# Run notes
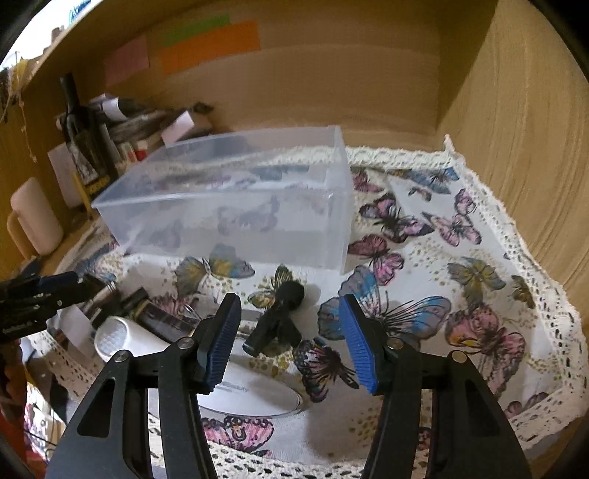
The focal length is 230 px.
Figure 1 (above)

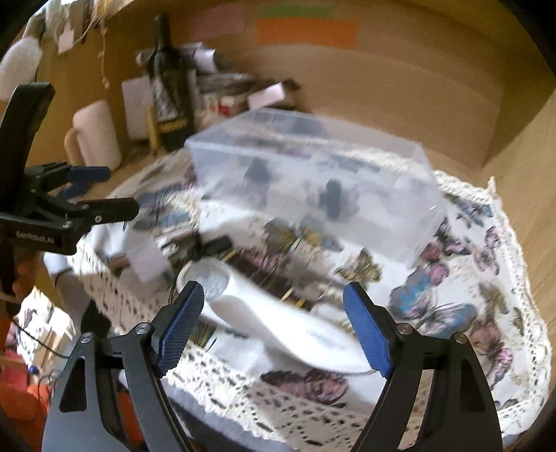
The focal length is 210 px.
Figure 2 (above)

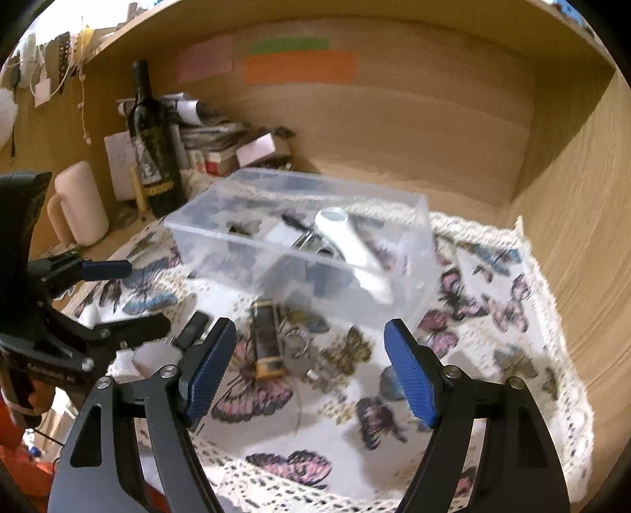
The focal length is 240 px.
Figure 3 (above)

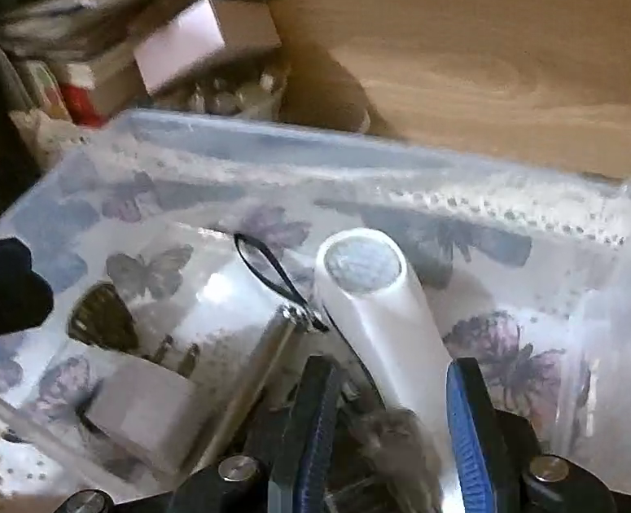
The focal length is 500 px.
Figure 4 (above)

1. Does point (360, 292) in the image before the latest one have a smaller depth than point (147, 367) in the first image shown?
No.
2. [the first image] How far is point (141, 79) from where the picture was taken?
30.9 cm.
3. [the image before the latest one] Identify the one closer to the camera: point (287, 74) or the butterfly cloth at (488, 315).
The butterfly cloth at (488, 315).
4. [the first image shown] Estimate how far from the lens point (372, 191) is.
26.5 cm.
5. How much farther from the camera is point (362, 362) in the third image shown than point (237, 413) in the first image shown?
9.2 cm.
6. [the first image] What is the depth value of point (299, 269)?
18.7 cm.
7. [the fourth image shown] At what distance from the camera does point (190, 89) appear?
30.6 cm.
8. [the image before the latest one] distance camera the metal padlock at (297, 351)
19.6 cm.
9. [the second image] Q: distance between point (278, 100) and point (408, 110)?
25.1 cm.
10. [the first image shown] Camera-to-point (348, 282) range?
17.4 cm.
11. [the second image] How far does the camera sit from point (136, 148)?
40.7 cm.
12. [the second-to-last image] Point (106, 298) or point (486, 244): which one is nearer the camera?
Point (106, 298).
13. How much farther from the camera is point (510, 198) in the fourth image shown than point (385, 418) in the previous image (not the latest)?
10.4 cm.
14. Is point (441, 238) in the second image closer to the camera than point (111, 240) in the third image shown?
Yes.
